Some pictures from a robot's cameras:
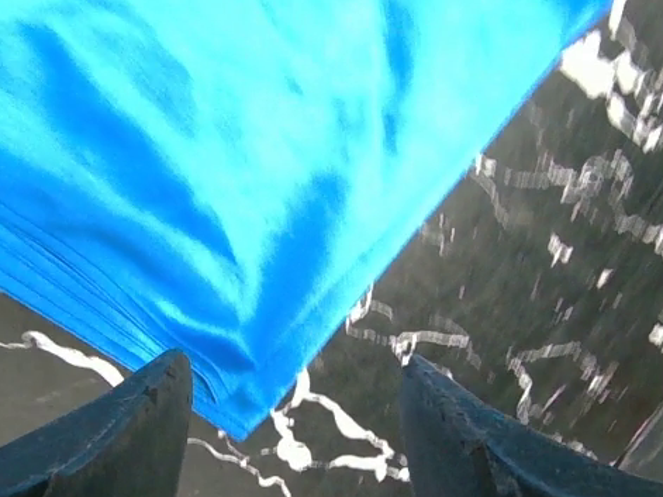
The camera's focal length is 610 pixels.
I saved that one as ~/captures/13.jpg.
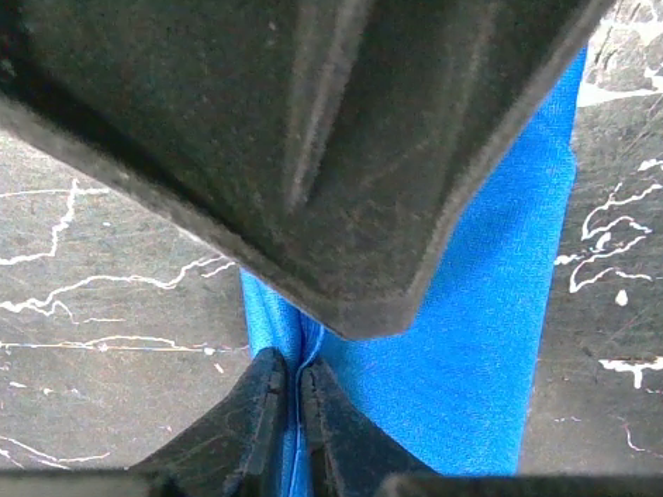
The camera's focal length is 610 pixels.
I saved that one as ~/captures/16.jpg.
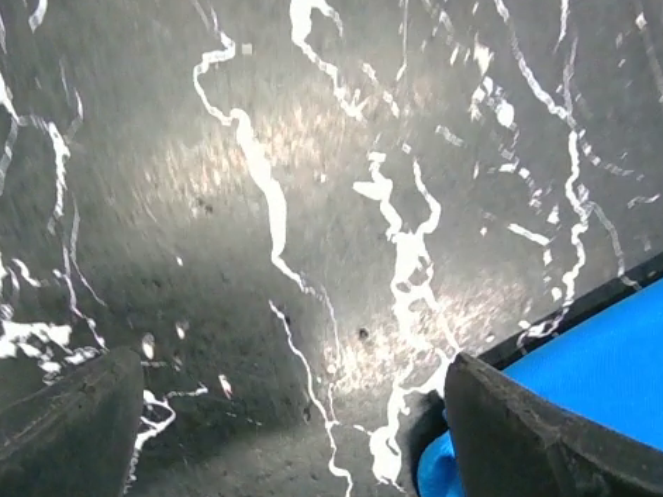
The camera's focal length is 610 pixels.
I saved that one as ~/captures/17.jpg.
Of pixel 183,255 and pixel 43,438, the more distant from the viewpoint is pixel 183,255.
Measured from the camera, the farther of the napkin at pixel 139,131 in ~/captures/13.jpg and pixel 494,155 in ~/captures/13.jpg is pixel 494,155 in ~/captures/13.jpg.
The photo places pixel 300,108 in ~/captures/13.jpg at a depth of 23.7cm.
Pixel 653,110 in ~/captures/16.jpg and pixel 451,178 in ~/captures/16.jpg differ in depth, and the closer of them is pixel 451,178 in ~/captures/16.jpg.
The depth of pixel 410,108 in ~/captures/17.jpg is 21.9cm.
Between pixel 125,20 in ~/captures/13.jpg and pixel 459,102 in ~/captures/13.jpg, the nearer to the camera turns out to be pixel 125,20 in ~/captures/13.jpg.
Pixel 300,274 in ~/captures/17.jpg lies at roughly 20.8cm from the camera.
